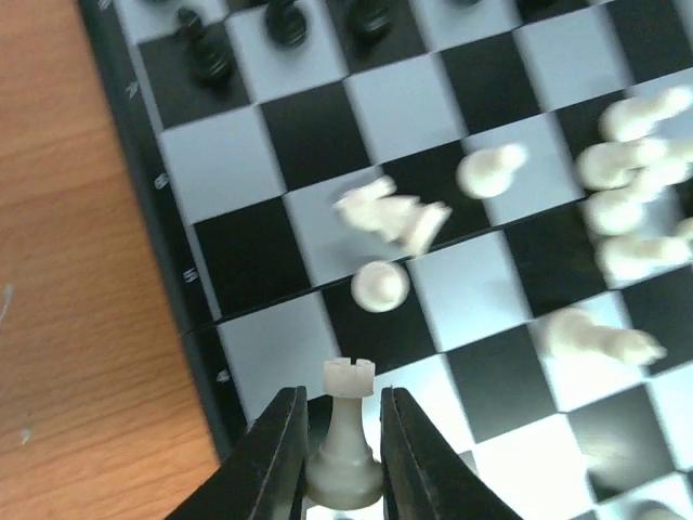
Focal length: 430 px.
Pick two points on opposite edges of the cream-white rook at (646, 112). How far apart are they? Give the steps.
True size ≈ 1.3 cm
Edge pixels: (642, 97), (652, 133)
Size in the image = √((652 − 642)² + (133 − 97)²) = 37 px
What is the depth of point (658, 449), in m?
0.138
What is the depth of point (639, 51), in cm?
14.9
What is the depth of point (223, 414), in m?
0.131
